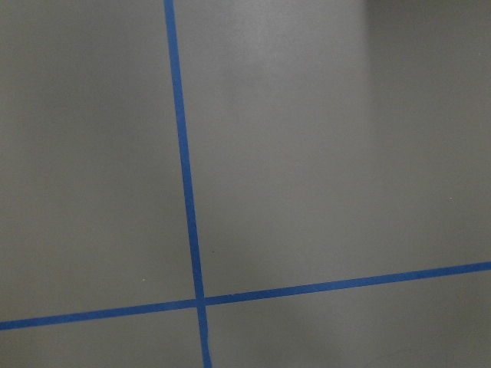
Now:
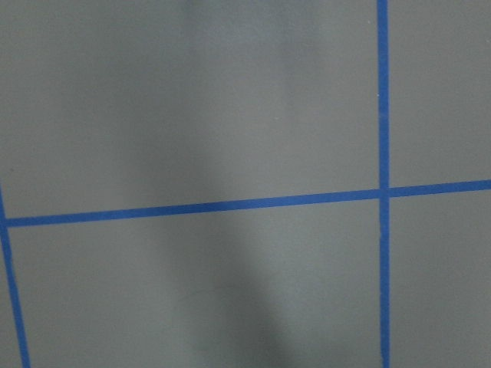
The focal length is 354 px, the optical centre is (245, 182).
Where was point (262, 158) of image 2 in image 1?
[439, 234]
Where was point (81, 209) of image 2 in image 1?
[276, 286]
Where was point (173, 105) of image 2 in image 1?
[362, 191]
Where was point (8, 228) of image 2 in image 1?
[206, 307]
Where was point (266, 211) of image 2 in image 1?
[442, 281]
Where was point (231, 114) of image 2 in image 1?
[412, 197]
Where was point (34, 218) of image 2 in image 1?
[231, 295]
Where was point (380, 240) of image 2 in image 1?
out of view
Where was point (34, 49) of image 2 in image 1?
[241, 145]
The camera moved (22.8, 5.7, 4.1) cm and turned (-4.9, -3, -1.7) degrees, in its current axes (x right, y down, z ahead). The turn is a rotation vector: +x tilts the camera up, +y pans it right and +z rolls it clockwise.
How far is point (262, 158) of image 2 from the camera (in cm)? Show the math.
In image 1: (439, 234)
Lens distortion: small
Corrected for the turn = (439, 234) rotated by (4.9, 3, 1.7) degrees = (461, 211)
Shift in x = 461 - 262 = 199 px
Pixels from centre = 461 - 245 = 216 px
Depth = (focal length * move right - pixels from centre * move ahead) / shift = (354 * 22.8 - 216 * 4.1) / 199 = (8071.2 - 885.6) / 199 = 7185.6 / 199 = 36.1 cm
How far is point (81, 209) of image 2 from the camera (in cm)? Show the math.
In image 1: (276, 286)
Lens distortion: small
Corrected for the turn = (276, 286) rotated by (4.9, 3, 1.7) degrees = (291, 255)
Shift in x = 291 - 81 = 210 px
Pixels from centre = 291 - 245 = 46 px
Depth = (focal length * move right - pixels from centre * move ahead) / shift = (354 * 22.8 - 46 * 4.1) / 210 = (8071.2 - 188.6) / 210 = 7882.6 / 210 = 37.5 cm
